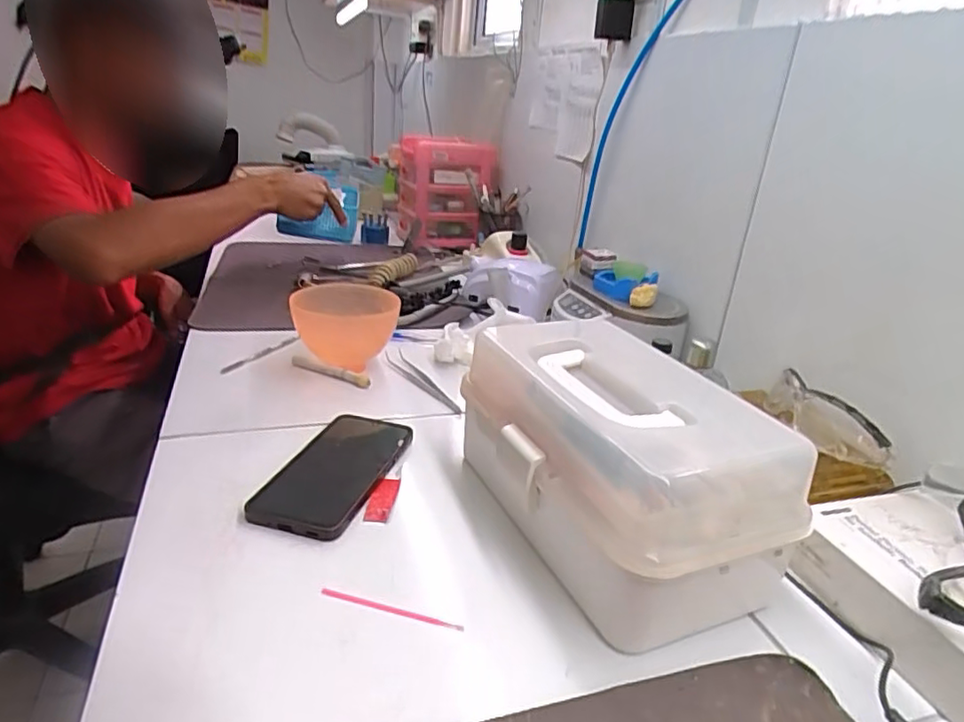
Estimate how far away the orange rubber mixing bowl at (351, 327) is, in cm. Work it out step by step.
Edges: (289, 308), (400, 308)
True size across the view ≈ 13.1 cm
Size in the image = 400 − 289 = 111 px
Focal length ≈ 620 px
Depth = focal length × true size ÷ size in the image = 620 × 13.1 ÷ 111 = 73.2 cm
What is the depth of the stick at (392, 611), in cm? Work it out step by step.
Edges: (320, 590), (463, 629)
True size across the view ≈ 9.6 cm
Size in the image = √((463 − 320)² + (629 − 590)²) = 148 px
Depth = focal length × true size ÷ size in the image = 620 × 9.6 ÷ 148 = 40.2 cm
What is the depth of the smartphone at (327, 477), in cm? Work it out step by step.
Edges: (246, 520), (412, 430)
True size across the view ≈ 16.2 cm
Size in the image = √((412 − 246)² + (520 − 430)²) = 189 px
Depth = focal length × true size ÷ size in the image = 620 × 16.2 ÷ 189 = 53.1 cm
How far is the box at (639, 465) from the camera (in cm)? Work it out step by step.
Edges: (463, 454), (817, 454)
True size across the view ≈ 26.4 cm
Size in the image = 817 − 463 = 354 px
Depth = focal length × true size ÷ size in the image = 620 × 26.4 ÷ 354 = 46.2 cm
